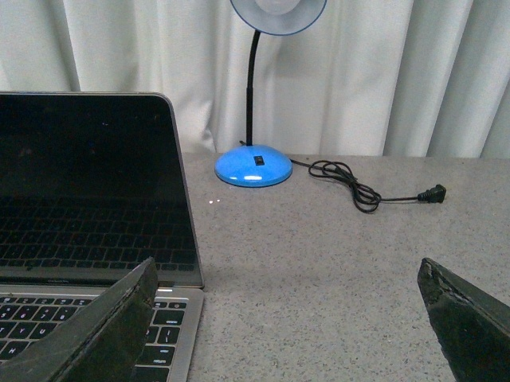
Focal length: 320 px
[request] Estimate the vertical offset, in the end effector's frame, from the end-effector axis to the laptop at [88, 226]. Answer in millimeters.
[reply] 97 mm down
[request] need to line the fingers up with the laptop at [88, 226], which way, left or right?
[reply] Left
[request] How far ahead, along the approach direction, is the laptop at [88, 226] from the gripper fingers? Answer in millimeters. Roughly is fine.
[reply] 155 mm
